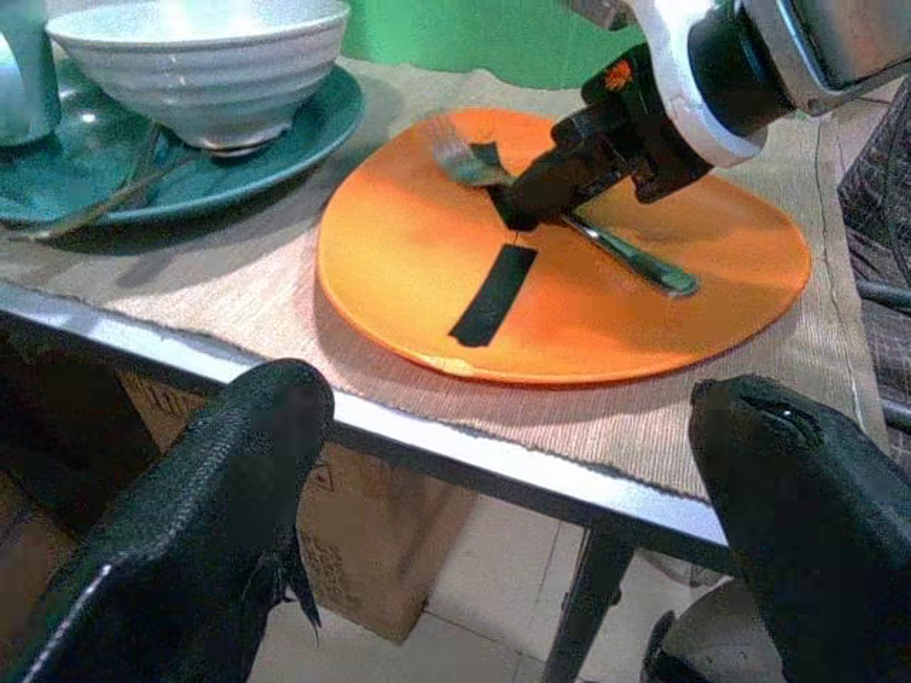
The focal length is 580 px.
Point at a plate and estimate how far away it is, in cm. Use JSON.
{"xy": [413, 241], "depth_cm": 26.4}
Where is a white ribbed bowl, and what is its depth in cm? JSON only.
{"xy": [222, 71], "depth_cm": 24.7}
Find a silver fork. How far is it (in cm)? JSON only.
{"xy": [450, 148], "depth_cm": 30.7}
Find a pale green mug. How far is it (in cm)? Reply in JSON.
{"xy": [30, 103], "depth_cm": 26.2}
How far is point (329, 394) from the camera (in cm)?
10.6
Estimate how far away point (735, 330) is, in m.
0.221
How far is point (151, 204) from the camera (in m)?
0.271
